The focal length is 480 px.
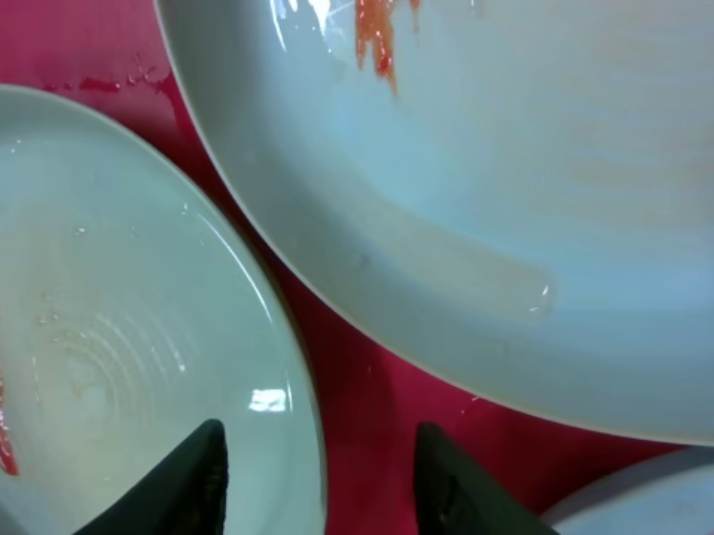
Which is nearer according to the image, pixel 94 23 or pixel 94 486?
pixel 94 23

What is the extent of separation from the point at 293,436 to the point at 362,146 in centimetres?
7.7

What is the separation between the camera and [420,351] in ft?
0.345

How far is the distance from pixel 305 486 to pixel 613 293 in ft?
0.293

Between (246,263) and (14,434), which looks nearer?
(246,263)

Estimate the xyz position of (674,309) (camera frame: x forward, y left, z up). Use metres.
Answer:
(0.106, -0.066, -0.009)

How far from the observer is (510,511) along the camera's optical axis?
6.2 cm

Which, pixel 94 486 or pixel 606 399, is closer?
pixel 606 399

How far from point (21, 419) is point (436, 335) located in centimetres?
15.1

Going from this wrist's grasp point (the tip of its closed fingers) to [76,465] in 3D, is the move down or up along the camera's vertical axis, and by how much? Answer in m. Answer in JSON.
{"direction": "down", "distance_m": 0.035}

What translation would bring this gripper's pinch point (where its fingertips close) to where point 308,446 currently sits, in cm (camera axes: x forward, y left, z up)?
(3.1, 0.5, -1.2)

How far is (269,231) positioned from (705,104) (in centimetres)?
8.7

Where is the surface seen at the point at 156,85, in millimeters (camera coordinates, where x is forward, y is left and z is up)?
(124, 53, 48)

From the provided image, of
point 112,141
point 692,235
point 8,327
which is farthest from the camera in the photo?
point 8,327

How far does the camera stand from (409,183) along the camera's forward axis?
0.108 m

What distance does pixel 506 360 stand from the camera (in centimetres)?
10.6

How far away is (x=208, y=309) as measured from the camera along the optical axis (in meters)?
0.129

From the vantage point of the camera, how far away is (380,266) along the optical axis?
0.362 ft

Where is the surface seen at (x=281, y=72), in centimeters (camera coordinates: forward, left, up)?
(10.9, 1.7, 4.5)

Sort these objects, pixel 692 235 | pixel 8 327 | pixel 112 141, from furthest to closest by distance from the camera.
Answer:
pixel 8 327
pixel 112 141
pixel 692 235

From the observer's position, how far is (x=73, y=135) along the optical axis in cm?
12.7

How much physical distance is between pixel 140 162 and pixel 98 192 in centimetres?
1.9

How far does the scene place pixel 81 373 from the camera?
149 millimetres

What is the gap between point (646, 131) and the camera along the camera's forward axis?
0.318 ft

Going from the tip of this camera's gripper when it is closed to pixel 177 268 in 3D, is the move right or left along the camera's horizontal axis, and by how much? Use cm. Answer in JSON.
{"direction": "left", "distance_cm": 4.2}

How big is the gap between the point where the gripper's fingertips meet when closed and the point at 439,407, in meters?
0.040
